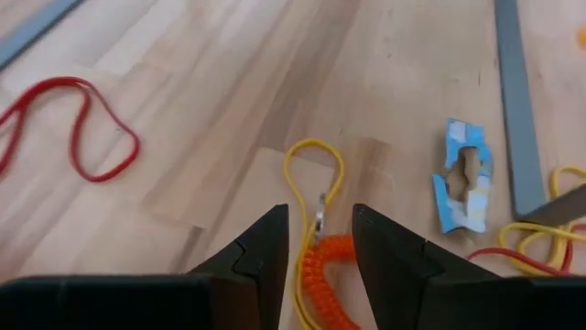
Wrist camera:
The 3D distance between the point at (301, 83) and the point at (251, 203) comes to 0.084 m.
Relative to the camera, the point at (251, 203) sits at a depth of 0.143 m.
Comparing the point at (301, 83) and the point at (318, 176), the more distant object is the point at (301, 83).
The range from the camera to the point at (56, 28) is 0.200 m.
The point at (270, 175) appears at a camera distance of 0.151 m.
In camera coordinates, the point at (563, 61) has a depth of 0.205 m.
From the lens, the point at (34, 258) is about 0.126 m away.
Between the point at (270, 175) and the point at (34, 258), the distance is 0.109 m.
